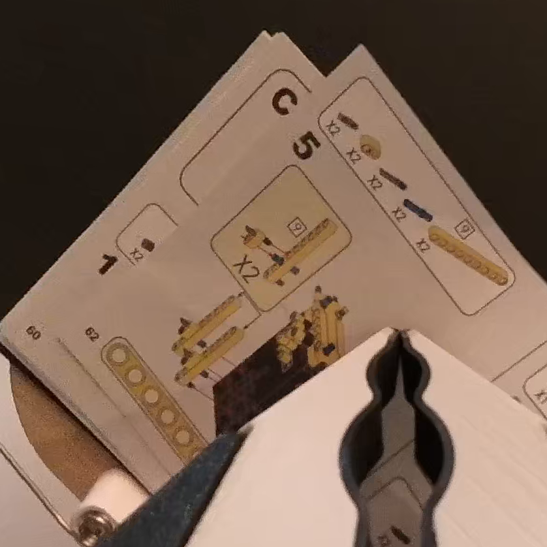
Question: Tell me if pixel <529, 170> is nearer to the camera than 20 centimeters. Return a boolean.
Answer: True

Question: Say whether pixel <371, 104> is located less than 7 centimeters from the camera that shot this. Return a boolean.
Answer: False

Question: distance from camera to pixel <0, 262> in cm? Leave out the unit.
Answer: 19.6

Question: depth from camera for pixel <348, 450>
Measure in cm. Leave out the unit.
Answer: 8.7

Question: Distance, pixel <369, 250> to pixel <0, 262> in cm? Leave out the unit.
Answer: 11.8

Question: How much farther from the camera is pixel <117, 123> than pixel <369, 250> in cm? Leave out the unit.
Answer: 3.8

